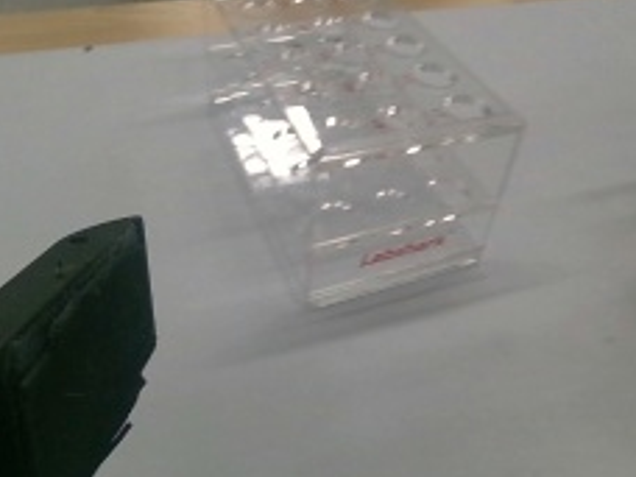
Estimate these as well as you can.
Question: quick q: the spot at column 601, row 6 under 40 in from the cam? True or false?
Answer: true

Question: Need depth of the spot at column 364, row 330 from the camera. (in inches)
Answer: 9.1 in

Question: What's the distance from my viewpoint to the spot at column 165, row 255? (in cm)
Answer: 25.3 cm

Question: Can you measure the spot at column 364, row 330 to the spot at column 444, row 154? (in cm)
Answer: 7.2 cm

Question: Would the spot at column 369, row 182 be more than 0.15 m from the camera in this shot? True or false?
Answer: true

